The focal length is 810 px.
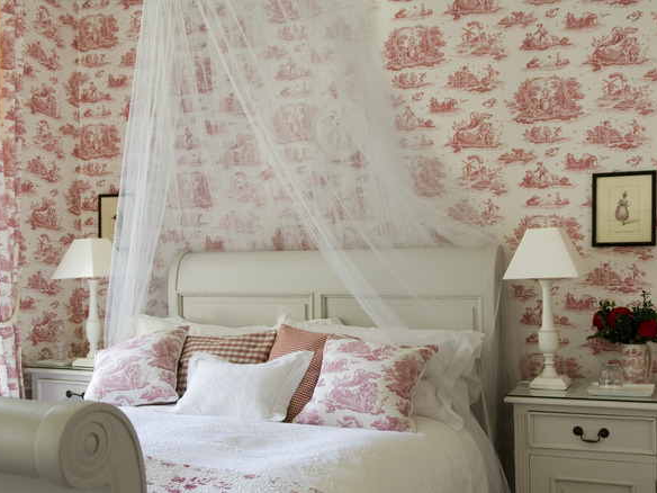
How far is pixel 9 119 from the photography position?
4070 millimetres

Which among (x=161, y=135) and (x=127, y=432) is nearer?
(x=127, y=432)

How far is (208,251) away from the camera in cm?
404

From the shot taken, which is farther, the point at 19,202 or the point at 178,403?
the point at 19,202

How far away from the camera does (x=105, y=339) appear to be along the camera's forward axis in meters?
3.76

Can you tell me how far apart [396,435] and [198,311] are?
1641 mm

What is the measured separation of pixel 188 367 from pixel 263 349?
34 centimetres

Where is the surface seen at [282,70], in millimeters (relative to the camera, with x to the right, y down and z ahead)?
(-186, -719, 3314)

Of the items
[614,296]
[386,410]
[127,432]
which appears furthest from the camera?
[614,296]

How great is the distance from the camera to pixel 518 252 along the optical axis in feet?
11.4

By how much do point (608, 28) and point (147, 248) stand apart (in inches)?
91.4

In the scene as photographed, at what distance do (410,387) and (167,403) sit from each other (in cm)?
110

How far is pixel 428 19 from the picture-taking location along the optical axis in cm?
400

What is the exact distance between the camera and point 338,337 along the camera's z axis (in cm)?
345

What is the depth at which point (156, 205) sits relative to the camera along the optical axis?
3.60 m

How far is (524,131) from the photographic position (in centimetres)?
384

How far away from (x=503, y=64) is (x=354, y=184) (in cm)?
106

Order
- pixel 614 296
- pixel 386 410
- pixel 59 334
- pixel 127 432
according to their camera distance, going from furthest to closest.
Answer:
1. pixel 59 334
2. pixel 614 296
3. pixel 386 410
4. pixel 127 432

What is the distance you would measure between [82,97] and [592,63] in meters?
2.86

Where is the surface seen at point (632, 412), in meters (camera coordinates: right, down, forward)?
(1.20, 0.66, 3.20)

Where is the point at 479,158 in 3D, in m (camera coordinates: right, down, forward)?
(0.73, -0.43, 3.90)

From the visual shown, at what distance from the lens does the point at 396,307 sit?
3469mm

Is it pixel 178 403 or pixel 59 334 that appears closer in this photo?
pixel 178 403
